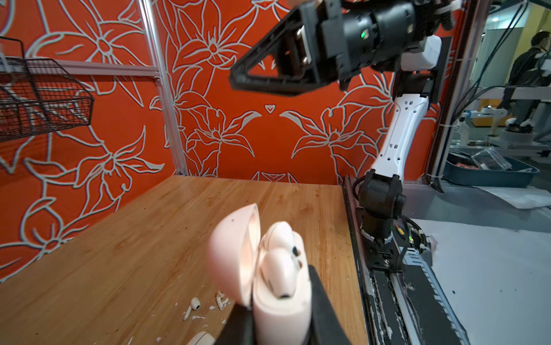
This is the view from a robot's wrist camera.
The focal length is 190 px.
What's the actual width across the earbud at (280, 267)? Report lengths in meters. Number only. 0.013
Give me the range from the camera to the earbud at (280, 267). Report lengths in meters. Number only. 0.068
